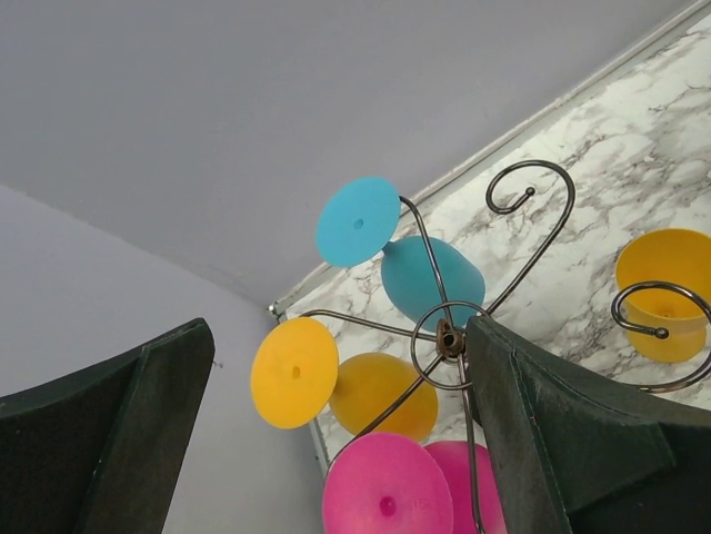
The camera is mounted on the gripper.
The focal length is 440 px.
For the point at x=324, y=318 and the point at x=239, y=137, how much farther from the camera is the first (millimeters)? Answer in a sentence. The camera's distance to the point at x=324, y=318 is greater than its distance to the point at x=239, y=137 by 174mm.
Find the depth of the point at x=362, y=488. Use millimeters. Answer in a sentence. The camera sees the point at x=362, y=488 at a depth of 234mm.
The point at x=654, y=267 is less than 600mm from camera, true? Yes
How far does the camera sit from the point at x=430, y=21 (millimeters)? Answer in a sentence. In this image, the depth of the point at x=430, y=21 is roughly 538mm.
